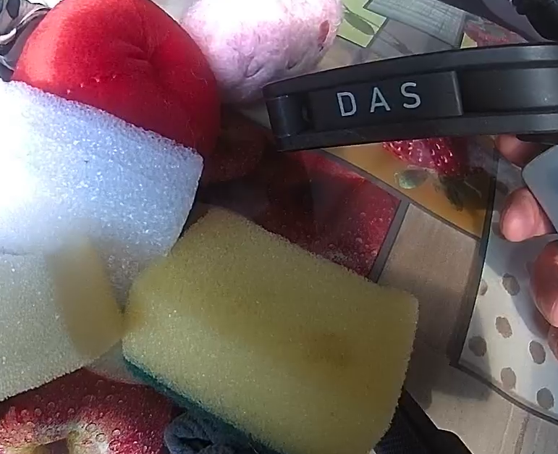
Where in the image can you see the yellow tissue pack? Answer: No yellow tissue pack in this image
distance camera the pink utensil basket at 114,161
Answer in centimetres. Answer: No pink utensil basket in this image
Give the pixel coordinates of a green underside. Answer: 246,439
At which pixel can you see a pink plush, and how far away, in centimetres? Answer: 265,28, 13.6 centimetres
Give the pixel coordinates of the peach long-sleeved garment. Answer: Can't see any peach long-sleeved garment
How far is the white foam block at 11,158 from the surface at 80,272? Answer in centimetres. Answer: ~2.6 centimetres
